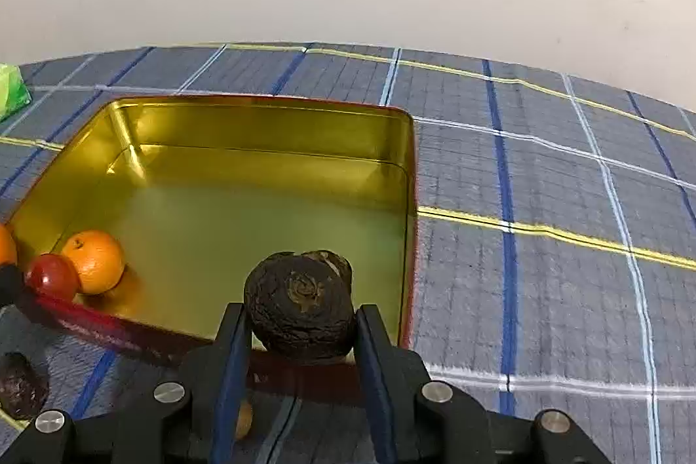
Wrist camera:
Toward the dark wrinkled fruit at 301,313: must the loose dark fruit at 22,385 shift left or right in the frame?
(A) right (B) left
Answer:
A
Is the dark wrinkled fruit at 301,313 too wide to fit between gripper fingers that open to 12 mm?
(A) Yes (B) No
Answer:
A
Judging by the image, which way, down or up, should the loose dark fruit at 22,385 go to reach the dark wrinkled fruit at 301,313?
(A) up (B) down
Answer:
A
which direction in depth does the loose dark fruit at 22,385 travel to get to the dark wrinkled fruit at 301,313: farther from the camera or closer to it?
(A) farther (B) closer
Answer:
B
